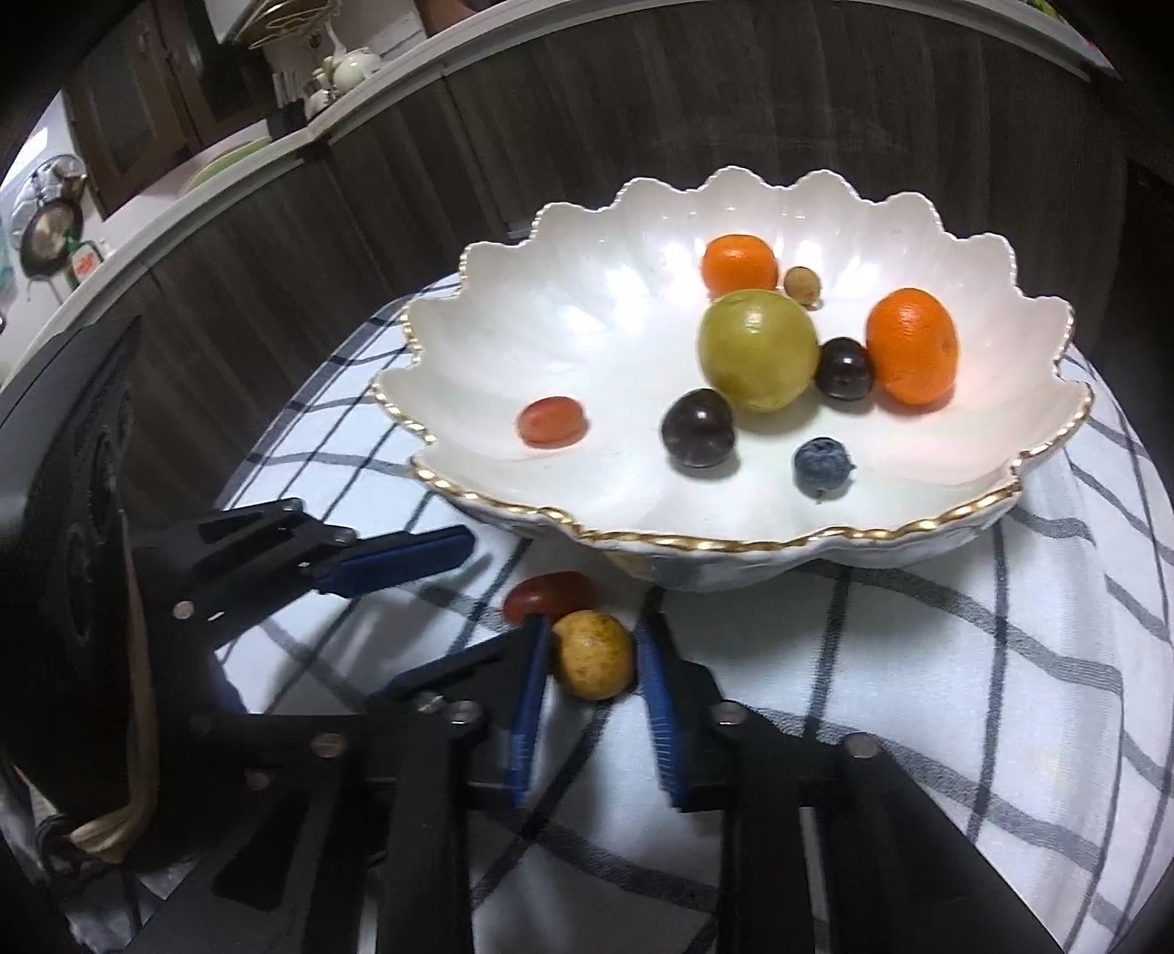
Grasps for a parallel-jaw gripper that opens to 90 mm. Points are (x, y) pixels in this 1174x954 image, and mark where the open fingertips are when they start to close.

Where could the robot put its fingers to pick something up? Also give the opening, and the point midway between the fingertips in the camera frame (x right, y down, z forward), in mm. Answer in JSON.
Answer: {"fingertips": [[638, 456], [763, 441]], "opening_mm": 48, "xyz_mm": [40, -21, 164]}

